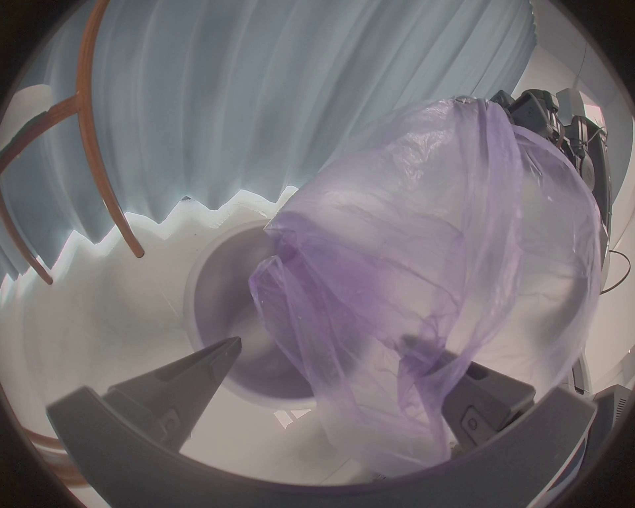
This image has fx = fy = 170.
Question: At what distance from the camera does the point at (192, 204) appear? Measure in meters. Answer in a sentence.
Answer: The point at (192, 204) sits about 0.506 meters away.

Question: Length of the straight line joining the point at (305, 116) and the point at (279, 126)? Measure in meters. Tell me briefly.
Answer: 0.080 meters or so.

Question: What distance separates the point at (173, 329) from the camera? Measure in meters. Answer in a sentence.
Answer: The point at (173, 329) sits about 0.286 meters away.

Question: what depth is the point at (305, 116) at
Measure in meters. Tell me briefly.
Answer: Looks like 0.380 meters.

